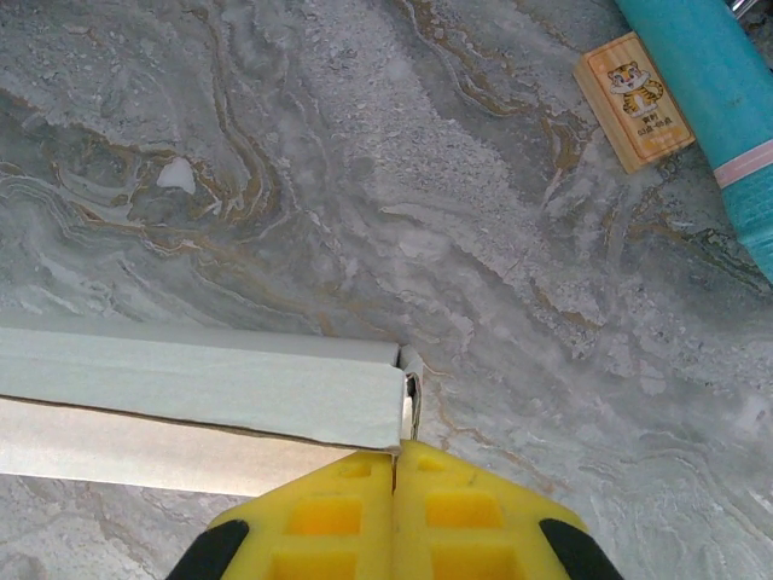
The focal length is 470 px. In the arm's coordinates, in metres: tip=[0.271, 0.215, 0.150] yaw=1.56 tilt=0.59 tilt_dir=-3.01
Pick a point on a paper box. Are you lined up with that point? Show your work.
Paper box: at (205, 387)
Spot straight below the gripper: (417, 403)
Gap right in the picture: about -0.042 m
Gap up in the picture: about 0.016 m
Picture right, in the arm's axes = (cos(yaw), sin(yaw)) = (cos(1.56), sin(1.56)) = (0.011, 1.000)
Picture up, in the arm's axes = (-sin(yaw), cos(yaw)) = (-1.000, 0.011)
Move = gap right * picture right + gap up * picture up = -0.042 * (0.011, 1.000) + 0.016 * (-1.000, 0.011) = (-0.016, -0.042) m
Target = tip + move = (0.271, 0.215) + (-0.016, -0.042) = (0.255, 0.173) m
Distance to move = sqrt((-0.016)^2 + (-0.042)^2) = 0.045 m
Lined up (within 0.02 m)? 0.045 >= 0.02, so no
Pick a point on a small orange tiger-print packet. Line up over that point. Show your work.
Small orange tiger-print packet: at (634, 99)
Spot straight below the gripper: (417, 403)
Gap right in the picture: about 0.105 m
Gap up in the picture: about 0.138 m
Picture right, in the arm's axes = (cos(yaw), sin(yaw)) = (cos(1.56), sin(1.56)) = (0.011, 1.000)
Picture up, in the arm's axes = (-sin(yaw), cos(yaw)) = (-1.000, 0.011)
Move = gap right * picture right + gap up * picture up = 0.105 * (0.011, 1.000) + 0.138 * (-1.000, 0.011) = (-0.137, 0.107) m
Target = tip + move = (0.271, 0.215) + (-0.137, 0.107) = (0.134, 0.322) m
Distance to move = sqrt((-0.137)^2 + 0.107^2) = 0.174 m
Lined up before the move (within 0.02 m)? 0.174 >= 0.02, so no
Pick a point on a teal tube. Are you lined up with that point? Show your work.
Teal tube: at (713, 97)
Spot straight below the gripper: (417, 403)
Gap right in the picture: about 0.132 m
Gap up in the picture: about 0.130 m
Picture right, in the arm's axes = (cos(yaw), sin(yaw)) = (cos(1.56), sin(1.56)) = (0.011, 1.000)
Picture up, in the arm's axes = (-sin(yaw), cos(yaw)) = (-1.000, 0.011)
Move = gap right * picture right + gap up * picture up = 0.132 * (0.011, 1.000) + 0.130 * (-1.000, 0.011) = (-0.129, 0.133) m
Target = tip + move = (0.271, 0.215) + (-0.129, 0.133) = (0.142, 0.348) m
Distance to move = sqrt((-0.129)^2 + 0.133^2) = 0.185 m
Lined up (within 0.02 m)? 0.185 >= 0.02, so no
